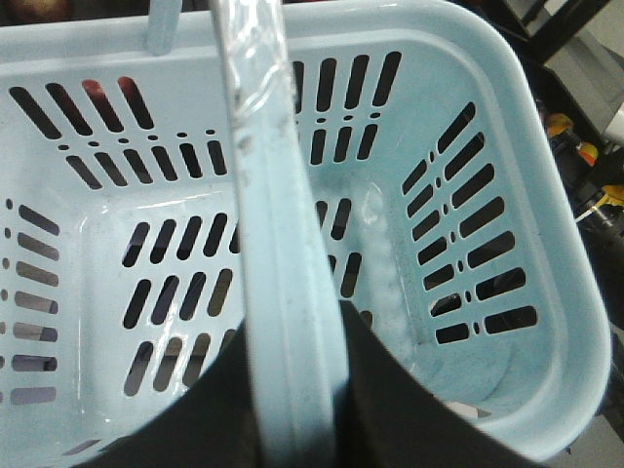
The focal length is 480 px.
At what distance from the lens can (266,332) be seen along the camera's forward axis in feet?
0.264

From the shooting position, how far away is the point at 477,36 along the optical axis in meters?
0.222

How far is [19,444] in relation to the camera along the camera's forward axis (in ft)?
0.805

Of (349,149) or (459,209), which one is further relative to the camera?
(349,149)

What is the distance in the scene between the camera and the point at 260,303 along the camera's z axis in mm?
81

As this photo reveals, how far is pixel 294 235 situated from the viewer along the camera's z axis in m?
0.086

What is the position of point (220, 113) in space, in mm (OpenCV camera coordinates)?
(-45, -57, 275)

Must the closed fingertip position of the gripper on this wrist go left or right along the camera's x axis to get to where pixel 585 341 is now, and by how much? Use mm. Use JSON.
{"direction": "right", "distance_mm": 111}

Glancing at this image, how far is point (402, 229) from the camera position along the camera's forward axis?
0.340 metres

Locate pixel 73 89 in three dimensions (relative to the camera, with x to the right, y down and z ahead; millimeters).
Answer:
(-111, -61, 239)

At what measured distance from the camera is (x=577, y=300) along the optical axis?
0.194m

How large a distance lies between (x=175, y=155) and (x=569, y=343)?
0.237 meters

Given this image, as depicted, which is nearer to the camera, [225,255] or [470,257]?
[470,257]

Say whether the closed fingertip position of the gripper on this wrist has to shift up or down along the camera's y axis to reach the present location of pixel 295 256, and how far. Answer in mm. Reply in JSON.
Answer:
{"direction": "up", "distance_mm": 22}

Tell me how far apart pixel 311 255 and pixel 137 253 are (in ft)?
0.925

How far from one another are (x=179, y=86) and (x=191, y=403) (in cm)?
20.3

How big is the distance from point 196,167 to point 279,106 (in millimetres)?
254

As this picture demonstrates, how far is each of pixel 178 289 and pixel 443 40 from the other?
230 millimetres

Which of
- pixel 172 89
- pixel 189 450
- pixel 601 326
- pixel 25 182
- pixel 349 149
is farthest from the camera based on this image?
pixel 349 149

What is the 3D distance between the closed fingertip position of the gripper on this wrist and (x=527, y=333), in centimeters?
14.3

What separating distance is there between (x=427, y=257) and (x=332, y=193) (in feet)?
0.272

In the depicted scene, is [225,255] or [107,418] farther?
[225,255]

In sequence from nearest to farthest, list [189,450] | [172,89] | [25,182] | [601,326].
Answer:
[189,450] < [601,326] < [172,89] < [25,182]

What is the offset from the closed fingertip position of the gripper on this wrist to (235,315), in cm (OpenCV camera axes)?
(-4.5, 4.0, 21.3)

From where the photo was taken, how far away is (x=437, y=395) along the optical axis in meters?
0.257

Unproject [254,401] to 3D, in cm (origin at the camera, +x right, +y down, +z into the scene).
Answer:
(-0.7, 2.9, 7.5)

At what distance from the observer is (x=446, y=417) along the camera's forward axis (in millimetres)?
71
